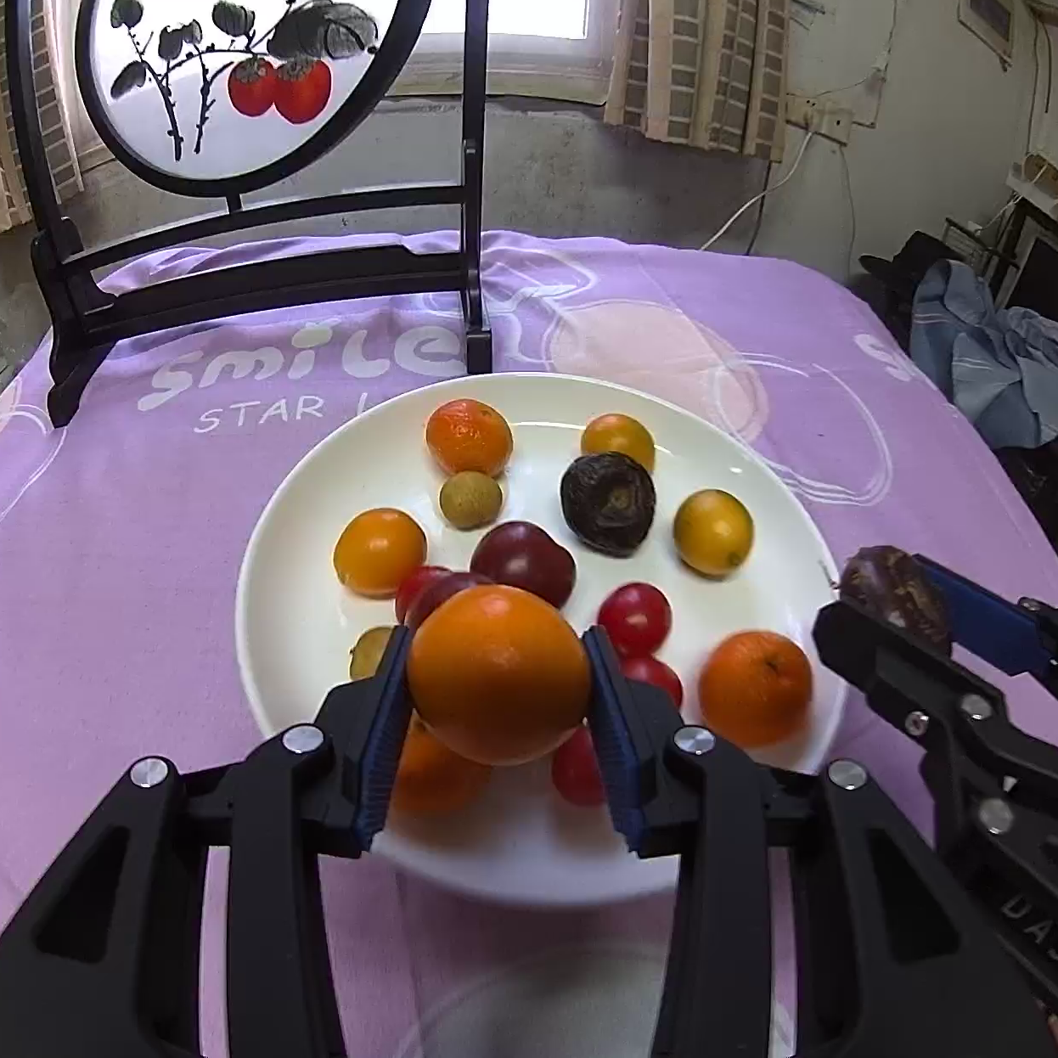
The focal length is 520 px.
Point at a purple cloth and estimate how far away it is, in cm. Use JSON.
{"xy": [80, 549], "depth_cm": 22.4}
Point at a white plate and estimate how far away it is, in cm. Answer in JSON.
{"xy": [267, 566], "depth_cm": 19.8}
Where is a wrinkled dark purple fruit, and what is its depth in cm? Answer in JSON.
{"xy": [606, 504], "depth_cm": 22.4}
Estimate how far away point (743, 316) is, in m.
0.387
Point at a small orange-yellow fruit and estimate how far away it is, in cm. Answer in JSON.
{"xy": [379, 549], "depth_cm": 20.0}
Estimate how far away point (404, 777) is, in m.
0.140
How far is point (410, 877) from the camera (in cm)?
14.8
